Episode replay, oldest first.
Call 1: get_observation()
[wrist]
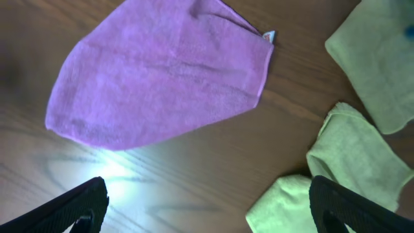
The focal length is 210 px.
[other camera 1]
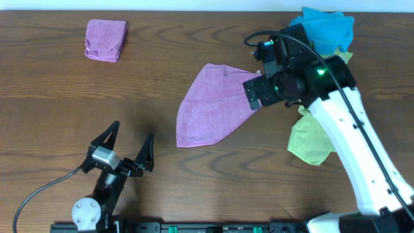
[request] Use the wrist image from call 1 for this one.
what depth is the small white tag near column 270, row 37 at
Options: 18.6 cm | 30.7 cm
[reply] 30.7 cm
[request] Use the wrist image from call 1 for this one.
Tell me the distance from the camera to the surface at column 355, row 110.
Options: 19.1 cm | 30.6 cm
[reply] 30.6 cm
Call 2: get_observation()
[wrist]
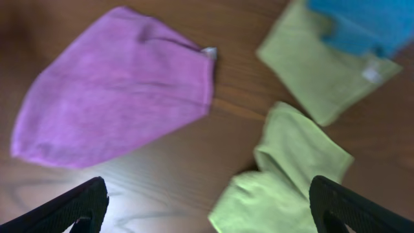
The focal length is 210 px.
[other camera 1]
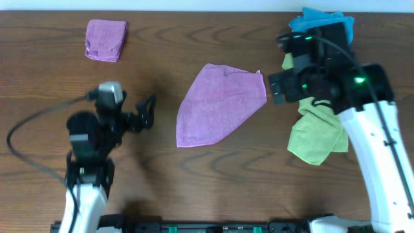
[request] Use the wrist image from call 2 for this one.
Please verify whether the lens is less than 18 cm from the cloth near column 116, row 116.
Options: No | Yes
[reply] No
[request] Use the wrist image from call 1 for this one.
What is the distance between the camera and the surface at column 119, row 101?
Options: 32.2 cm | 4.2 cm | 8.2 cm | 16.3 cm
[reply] 32.2 cm
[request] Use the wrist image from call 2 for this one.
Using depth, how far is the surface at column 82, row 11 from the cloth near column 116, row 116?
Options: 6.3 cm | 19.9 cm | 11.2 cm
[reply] 19.9 cm
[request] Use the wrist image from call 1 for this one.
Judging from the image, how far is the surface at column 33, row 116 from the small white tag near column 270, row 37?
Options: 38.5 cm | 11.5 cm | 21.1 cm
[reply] 38.5 cm
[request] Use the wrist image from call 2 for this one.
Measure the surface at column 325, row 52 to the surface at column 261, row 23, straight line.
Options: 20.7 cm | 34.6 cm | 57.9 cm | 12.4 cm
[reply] 12.4 cm
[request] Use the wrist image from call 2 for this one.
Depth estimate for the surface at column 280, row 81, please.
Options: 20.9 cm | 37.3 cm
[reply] 37.3 cm
